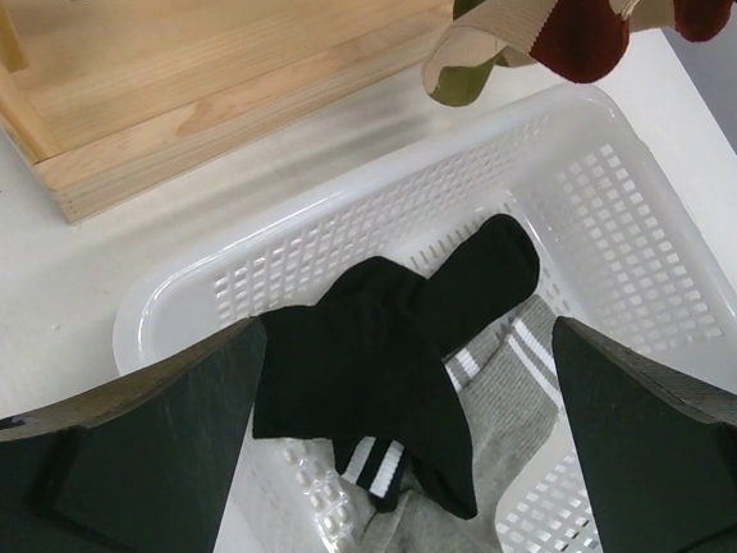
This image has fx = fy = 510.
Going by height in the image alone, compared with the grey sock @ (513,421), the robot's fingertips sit higher.
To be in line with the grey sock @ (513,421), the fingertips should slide 8.7 cm to the right.
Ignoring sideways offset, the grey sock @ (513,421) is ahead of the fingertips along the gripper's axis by 6.5 cm.
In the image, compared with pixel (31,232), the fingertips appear lower.
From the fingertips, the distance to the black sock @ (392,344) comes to 17.5 cm.
